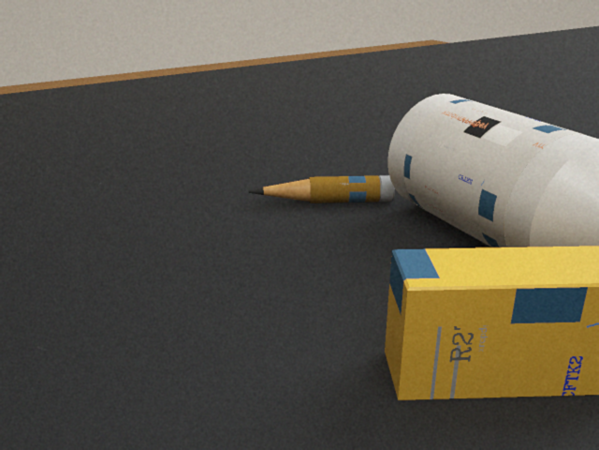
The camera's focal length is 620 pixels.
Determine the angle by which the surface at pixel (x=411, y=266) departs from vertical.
~90 degrees
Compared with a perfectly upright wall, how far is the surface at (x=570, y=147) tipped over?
~72 degrees
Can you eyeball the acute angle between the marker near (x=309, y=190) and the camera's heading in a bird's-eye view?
~87 degrees
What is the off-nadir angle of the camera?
~65 degrees
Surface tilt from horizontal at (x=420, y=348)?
~90 degrees
